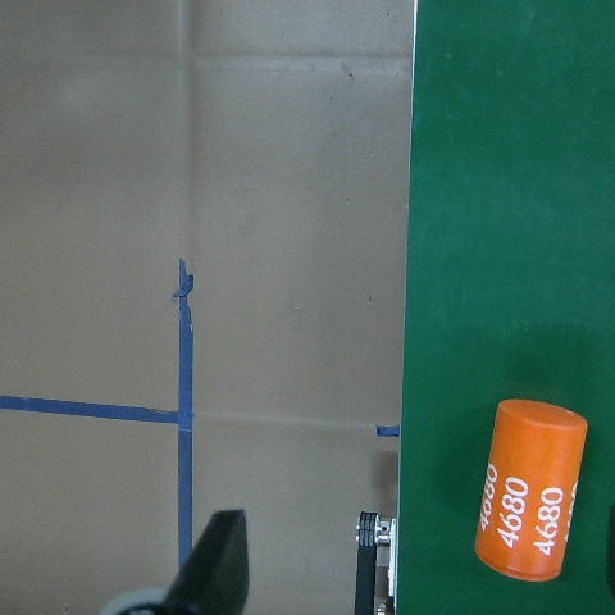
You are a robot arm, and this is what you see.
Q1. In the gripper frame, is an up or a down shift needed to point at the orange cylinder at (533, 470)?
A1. Down

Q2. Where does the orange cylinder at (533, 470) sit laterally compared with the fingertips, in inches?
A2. 2.5 in to the right

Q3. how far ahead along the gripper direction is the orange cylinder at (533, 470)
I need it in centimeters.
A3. Roughly 13.0 cm

